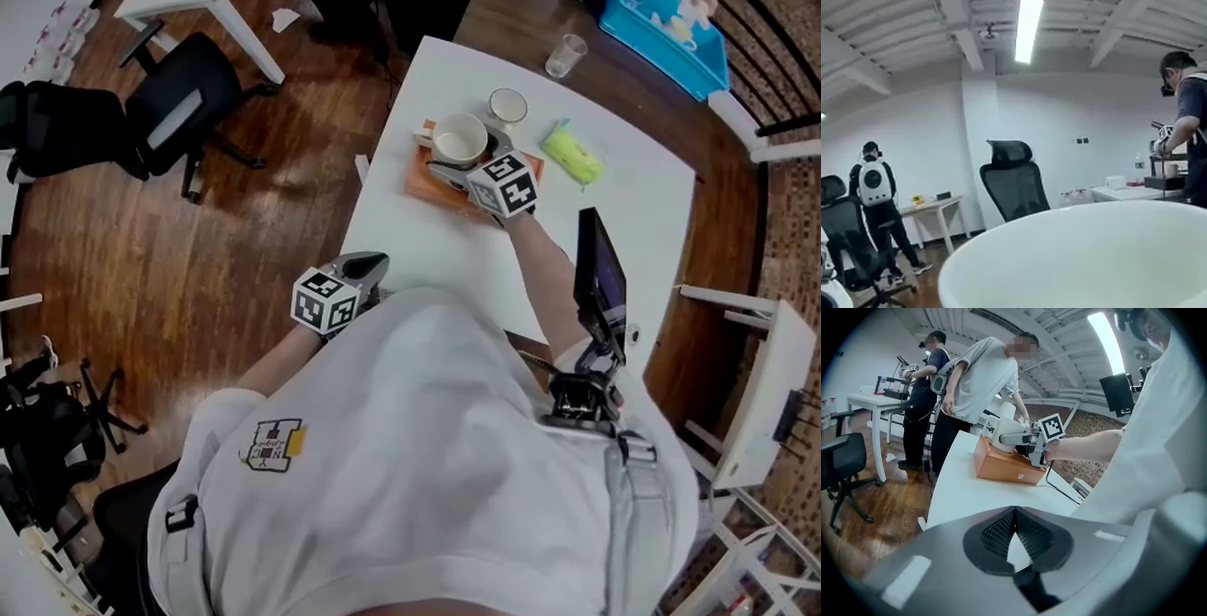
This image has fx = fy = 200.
depth to the surface at (1129, 45)	3.1 m.
the surface at (1024, 85) depth from viewpoint	3.7 m.
the surface at (1053, 39) observed depth	3.4 m.
range to the surface at (1042, 157)	3.5 m.
camera-to-surface at (1053, 34) distance	3.2 m.
the surface at (965, 192) distance to camera	3.6 m.
